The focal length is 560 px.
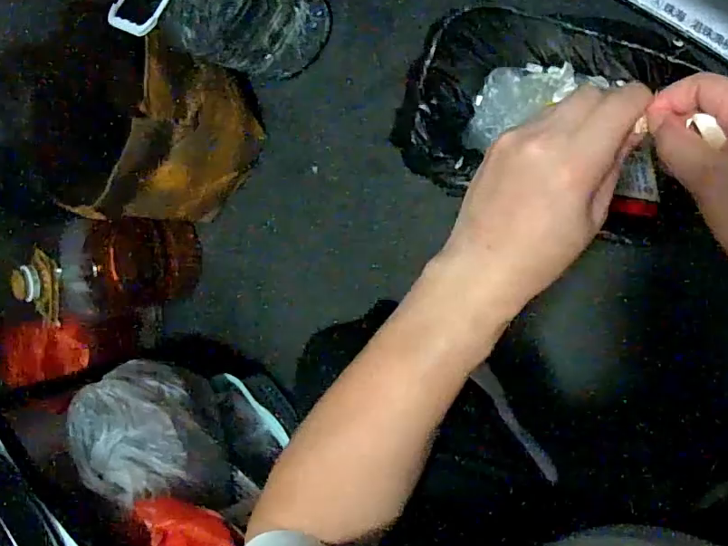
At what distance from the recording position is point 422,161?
461 millimetres

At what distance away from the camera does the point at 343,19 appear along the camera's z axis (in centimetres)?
78.4

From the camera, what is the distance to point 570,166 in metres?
0.252

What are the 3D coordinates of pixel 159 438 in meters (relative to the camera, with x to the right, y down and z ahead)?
(-0.271, 0.205, 0.656)

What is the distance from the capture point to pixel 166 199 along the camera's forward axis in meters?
0.797

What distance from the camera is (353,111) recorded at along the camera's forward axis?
0.824 meters

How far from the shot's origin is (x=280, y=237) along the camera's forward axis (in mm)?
908

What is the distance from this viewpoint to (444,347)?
0.303 m

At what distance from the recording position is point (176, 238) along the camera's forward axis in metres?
0.889

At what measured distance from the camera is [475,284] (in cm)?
29.5
